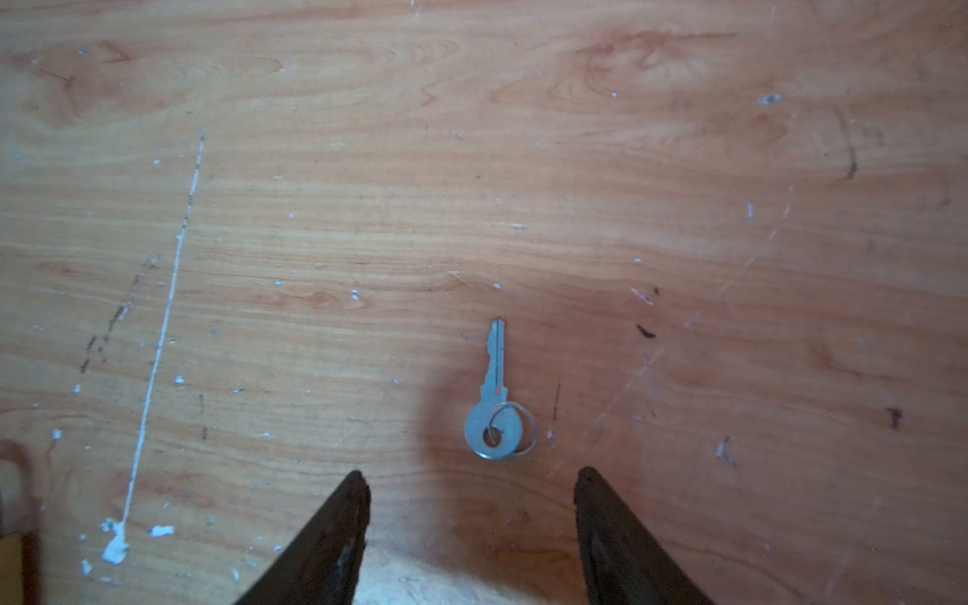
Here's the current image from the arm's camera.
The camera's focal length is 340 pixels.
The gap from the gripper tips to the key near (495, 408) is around 28 mm.
